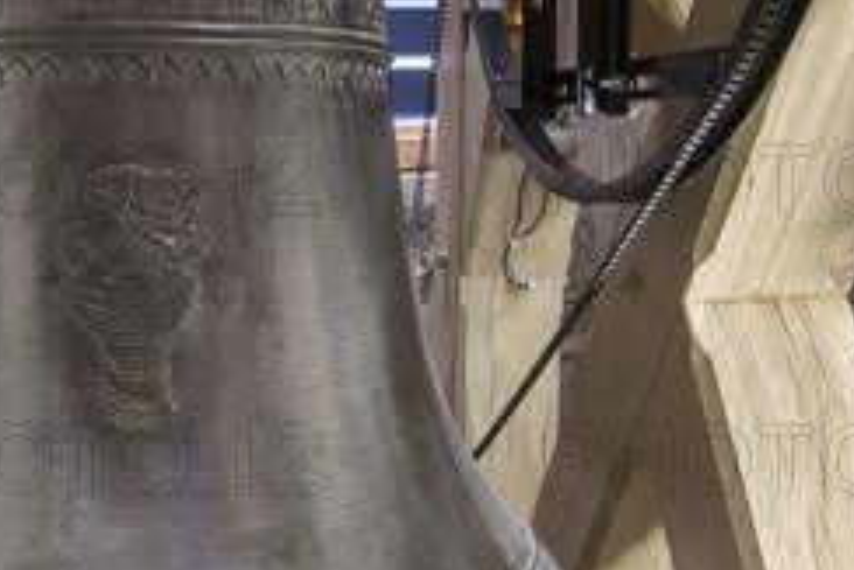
the black cable near column 554, row 344 depth value:
262 centimetres
distance between the bronze bell near column 124, row 435 and the black cable near column 554, row 344:
89 centimetres
sensor-to-bronze bell near column 124, row 435 distance:
192 centimetres
camera-to-pixel column 57, row 515 distance:
190 centimetres
Euclidean distance pixel column 327, row 410 to pixel column 271, row 424:
7 centimetres
measured distance pixel column 57, row 515 to pixel column 162, row 190:
33 centimetres
pixel column 327, row 410 depth:
199 centimetres
